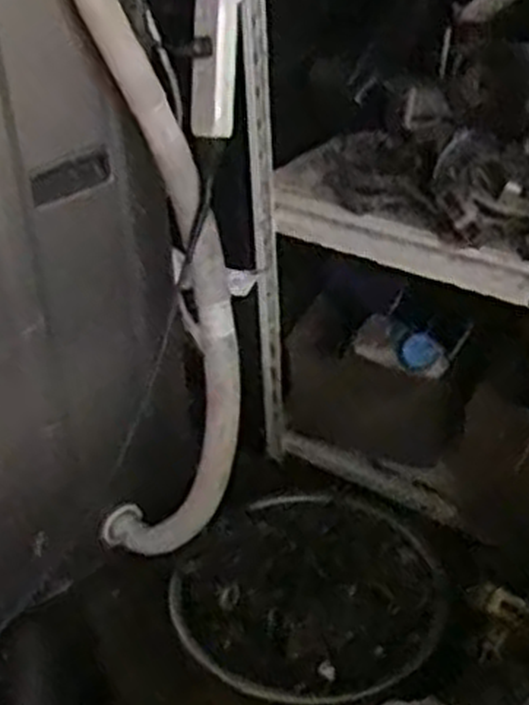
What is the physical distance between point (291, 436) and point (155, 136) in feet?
1.783

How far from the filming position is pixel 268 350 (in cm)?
125.9

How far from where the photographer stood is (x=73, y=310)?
0.957 metres

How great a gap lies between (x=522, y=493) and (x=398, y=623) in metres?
0.198

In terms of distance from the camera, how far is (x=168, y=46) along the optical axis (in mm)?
893

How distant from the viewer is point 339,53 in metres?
1.119

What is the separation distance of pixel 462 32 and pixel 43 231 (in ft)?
1.810

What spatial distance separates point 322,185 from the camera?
113.9 centimetres

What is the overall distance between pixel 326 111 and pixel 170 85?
0.318m

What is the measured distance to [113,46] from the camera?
2.808 ft

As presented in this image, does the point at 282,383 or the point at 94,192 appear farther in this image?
the point at 282,383

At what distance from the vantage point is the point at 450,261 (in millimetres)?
999

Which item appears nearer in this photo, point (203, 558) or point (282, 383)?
point (203, 558)

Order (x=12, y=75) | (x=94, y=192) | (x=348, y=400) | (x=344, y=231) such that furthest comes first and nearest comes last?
(x=348, y=400) > (x=344, y=231) > (x=94, y=192) > (x=12, y=75)

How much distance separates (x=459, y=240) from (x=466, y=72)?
0.591ft

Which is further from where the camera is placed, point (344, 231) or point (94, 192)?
point (344, 231)

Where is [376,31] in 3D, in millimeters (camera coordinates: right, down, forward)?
(131, -377, 1115)

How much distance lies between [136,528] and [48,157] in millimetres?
466

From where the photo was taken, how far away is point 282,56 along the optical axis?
1.099m

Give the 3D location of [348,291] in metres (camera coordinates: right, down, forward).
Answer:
(0.106, -0.077, 1.205)

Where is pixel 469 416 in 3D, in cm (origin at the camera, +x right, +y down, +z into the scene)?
(24.5, 7.6, 114.5)

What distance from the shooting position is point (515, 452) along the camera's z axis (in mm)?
1068

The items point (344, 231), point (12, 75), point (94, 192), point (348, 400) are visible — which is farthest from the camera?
point (348, 400)
